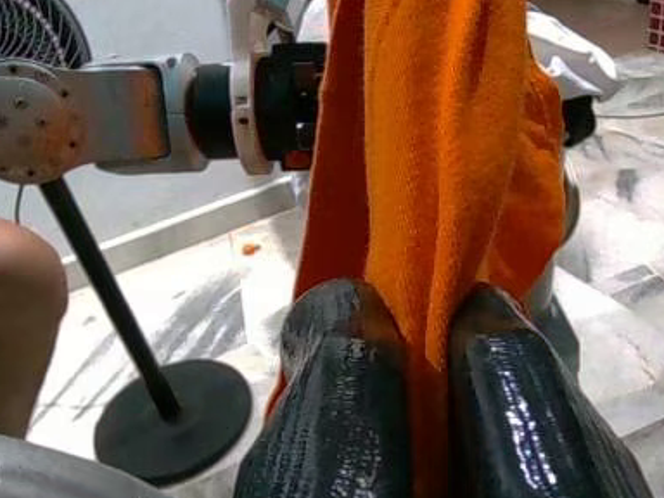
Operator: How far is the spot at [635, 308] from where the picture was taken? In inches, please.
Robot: Maybe 48.8 in.
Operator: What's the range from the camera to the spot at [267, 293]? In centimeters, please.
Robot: Around 154.7 cm.
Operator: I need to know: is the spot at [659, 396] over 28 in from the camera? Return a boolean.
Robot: True
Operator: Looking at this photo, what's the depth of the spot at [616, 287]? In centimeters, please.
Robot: The spot at [616, 287] sits about 129.8 cm away.
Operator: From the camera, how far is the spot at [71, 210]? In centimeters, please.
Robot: Estimated at 103.0 cm.
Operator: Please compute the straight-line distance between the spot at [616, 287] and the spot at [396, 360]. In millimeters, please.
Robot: The distance is about 1339 mm.
